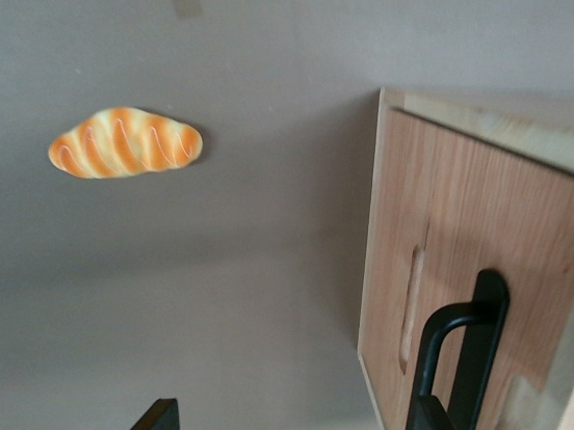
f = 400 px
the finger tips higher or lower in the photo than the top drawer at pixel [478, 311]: Lower
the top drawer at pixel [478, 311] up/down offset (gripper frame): Up by 1.4 cm
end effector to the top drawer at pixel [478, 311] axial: 5.2 cm
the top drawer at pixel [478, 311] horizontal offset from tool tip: Right by 9.3 cm
